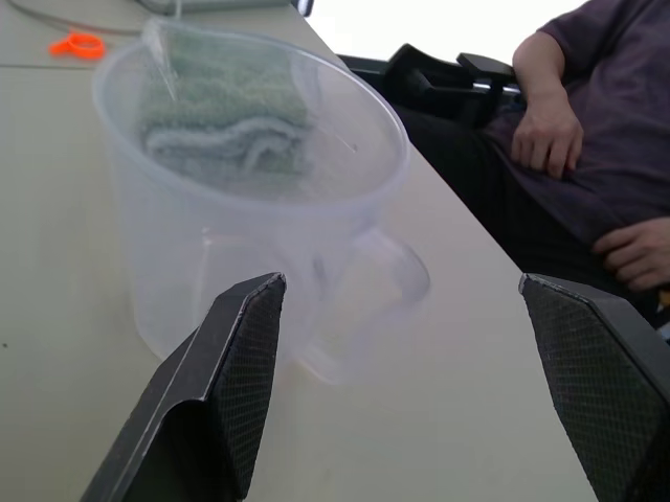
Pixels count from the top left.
<question>The surface at (253, 383) and the surface at (583, 51): which is further from the camera?</question>
<answer>the surface at (583, 51)</answer>
<question>What's the straight distance from the surface at (253, 383) over to the surface at (592, 306) in cm? Roughly is fine.</question>
<answer>6 cm</answer>
<question>the depth at the surface at (223, 312) in cm? Roughly is fine.</question>
<answer>7 cm</answer>
<question>How far back from the lens is the surface at (608, 94) in cm? Roughly is fine.</question>
<answer>67 cm</answer>
<question>The surface at (592, 306) — depth in cm? Roughly is fine.</question>
<answer>7 cm</answer>
